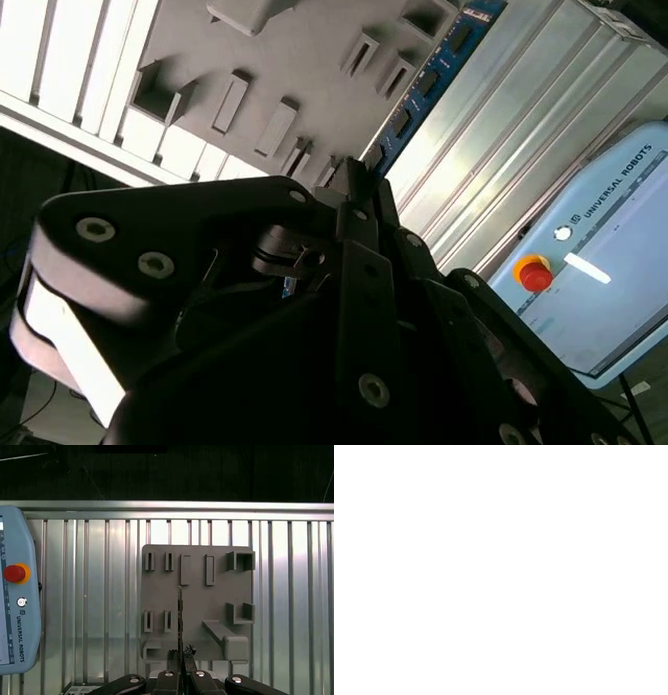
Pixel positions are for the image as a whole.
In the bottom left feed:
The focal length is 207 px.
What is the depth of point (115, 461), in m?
1.196
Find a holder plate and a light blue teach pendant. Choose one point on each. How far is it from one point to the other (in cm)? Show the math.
Holder plate: pixel (209, 601), depth ~ 39.0 cm
Light blue teach pendant: pixel (15, 601), depth ~ 35.5 cm
Gap in the image plane ~ 34.2 cm
Depth gap = 39.0 - 35.5 = 3.5 cm
Total distance = sqrt(gap in the image plane**2 + depth gap**2) = sqrt(34.2**2 + 3.5**2) = 34.4 cm
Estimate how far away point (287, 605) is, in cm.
39.8
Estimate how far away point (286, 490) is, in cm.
122.2
